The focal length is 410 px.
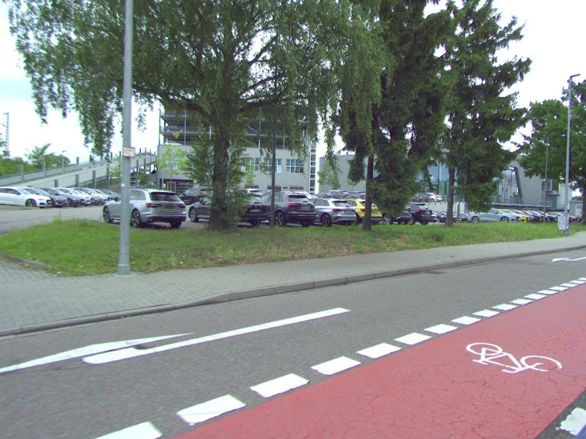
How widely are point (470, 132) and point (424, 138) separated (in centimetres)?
653

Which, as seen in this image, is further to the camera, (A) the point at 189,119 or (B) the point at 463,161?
(B) the point at 463,161

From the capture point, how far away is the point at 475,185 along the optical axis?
68.5 ft

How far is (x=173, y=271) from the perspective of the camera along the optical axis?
8382 mm

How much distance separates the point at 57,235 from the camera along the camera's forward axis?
11012 millimetres

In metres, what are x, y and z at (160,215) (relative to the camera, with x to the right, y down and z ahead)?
(-4.75, -0.12, 14.58)

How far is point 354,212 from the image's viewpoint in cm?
2065

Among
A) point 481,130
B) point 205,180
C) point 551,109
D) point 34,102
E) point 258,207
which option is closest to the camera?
point 34,102

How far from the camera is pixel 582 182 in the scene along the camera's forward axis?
44.0 metres

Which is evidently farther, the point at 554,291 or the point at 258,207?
the point at 258,207

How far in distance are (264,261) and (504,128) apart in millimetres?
15362

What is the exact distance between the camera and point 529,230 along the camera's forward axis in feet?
80.8

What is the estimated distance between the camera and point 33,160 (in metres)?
68.8

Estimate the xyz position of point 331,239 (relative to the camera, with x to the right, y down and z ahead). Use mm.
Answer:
(1262, 627, 13564)

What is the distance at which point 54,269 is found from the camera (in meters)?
7.83

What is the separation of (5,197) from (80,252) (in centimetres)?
2472

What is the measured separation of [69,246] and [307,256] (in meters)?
6.06

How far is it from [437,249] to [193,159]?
9.14m

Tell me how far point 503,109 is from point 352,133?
9981mm

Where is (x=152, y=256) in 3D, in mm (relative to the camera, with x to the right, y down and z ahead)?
(-3185, 805, 9191)

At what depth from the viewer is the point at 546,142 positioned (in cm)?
4404

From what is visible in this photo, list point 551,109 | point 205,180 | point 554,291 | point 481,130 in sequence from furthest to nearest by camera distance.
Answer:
1. point 551,109
2. point 481,130
3. point 205,180
4. point 554,291
